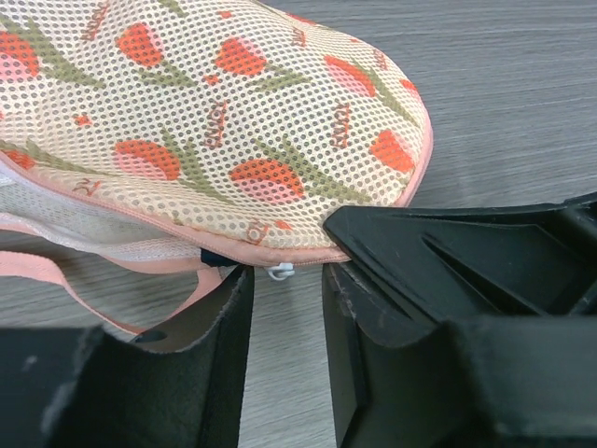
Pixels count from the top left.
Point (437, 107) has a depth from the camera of 27.7 centimetres.
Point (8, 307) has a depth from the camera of 19.4 centimetres.
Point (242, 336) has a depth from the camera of 12.3 centimetres.
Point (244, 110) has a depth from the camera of 14.3 centimetres.
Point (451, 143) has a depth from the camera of 27.7 centimetres.
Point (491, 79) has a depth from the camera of 29.2 centimetres.
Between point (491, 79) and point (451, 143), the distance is 6.9 centimetres.
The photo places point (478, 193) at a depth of 28.0 centimetres.
